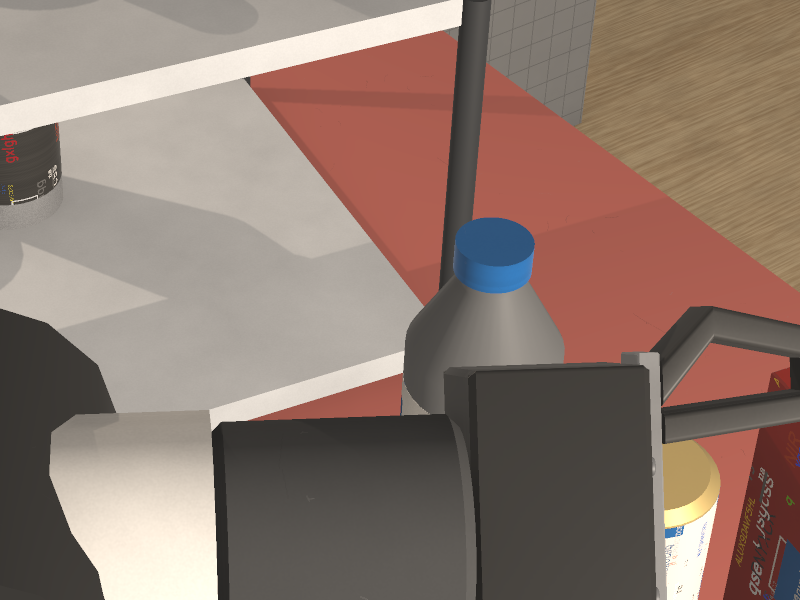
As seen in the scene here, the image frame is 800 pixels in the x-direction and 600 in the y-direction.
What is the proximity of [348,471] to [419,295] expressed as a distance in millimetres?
498

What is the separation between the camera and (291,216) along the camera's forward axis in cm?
105.2

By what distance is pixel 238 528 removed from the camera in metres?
0.526

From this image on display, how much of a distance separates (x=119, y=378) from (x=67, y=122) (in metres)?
0.204

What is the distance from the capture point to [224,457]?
1.758 feet

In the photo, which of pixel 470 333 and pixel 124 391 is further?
pixel 124 391

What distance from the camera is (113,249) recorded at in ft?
3.362

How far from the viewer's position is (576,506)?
1.778ft

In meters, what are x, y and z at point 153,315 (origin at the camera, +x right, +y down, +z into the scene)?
(-0.115, 0.007, 0.988)

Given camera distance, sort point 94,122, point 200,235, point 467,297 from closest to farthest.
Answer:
1. point 467,297
2. point 200,235
3. point 94,122

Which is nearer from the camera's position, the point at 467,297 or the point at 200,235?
the point at 467,297

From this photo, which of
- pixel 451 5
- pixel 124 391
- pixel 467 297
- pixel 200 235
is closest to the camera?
pixel 467 297

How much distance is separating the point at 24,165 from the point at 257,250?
119 millimetres

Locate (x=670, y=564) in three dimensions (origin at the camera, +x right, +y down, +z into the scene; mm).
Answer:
(96, 94, 749)

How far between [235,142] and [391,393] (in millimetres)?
194

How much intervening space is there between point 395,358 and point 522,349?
183mm

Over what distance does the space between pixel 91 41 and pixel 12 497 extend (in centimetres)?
35.0

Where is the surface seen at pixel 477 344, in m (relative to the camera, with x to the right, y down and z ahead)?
(0.029, 0.017, 0.798)

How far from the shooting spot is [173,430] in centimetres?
53.9

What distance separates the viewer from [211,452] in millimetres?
533

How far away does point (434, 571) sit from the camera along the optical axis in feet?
1.744

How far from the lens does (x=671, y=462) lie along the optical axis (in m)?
0.754
